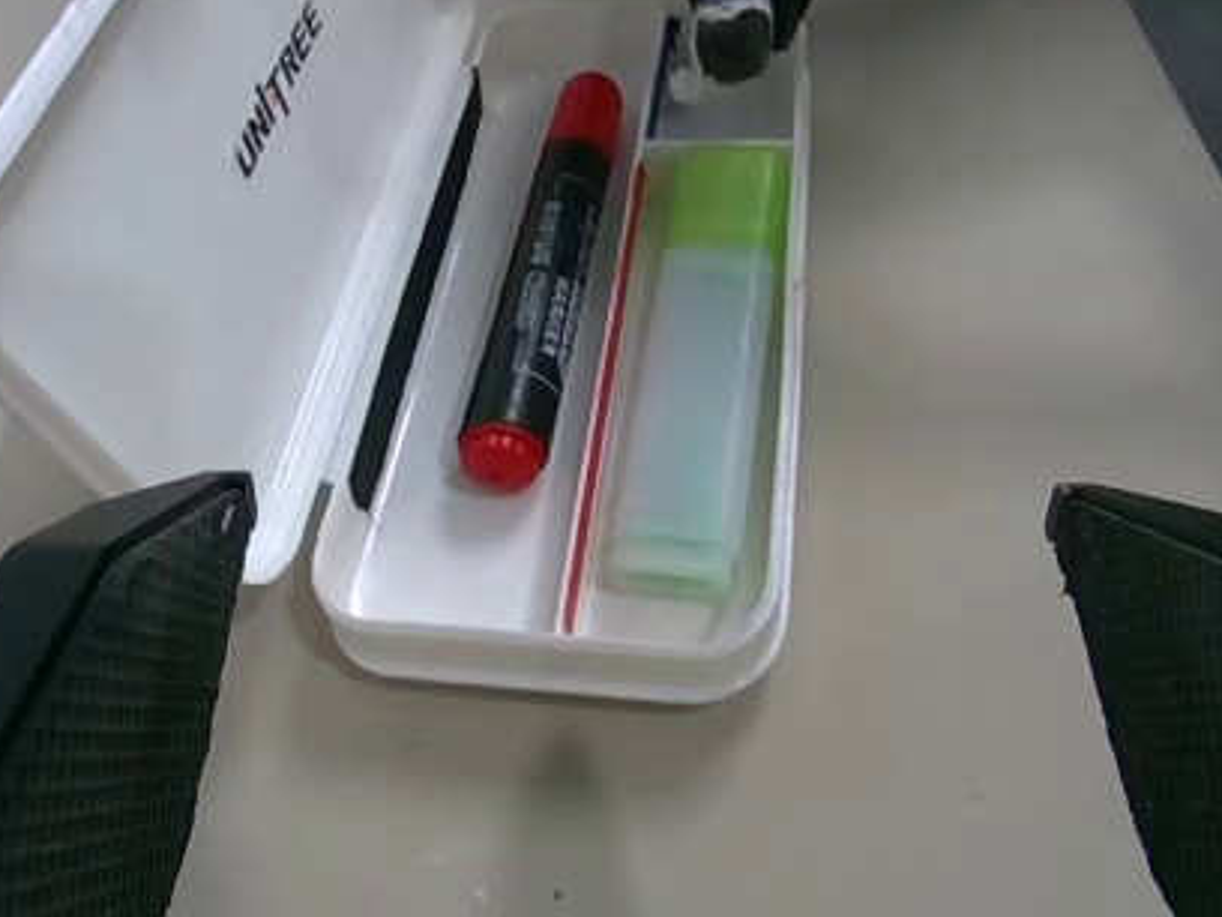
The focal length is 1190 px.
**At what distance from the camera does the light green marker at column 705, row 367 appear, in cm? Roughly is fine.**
25 centimeters.

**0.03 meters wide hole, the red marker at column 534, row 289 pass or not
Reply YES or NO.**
YES.

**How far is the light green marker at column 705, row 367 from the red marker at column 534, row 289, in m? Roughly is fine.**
0.04 meters.

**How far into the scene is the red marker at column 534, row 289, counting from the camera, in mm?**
258 millimeters.

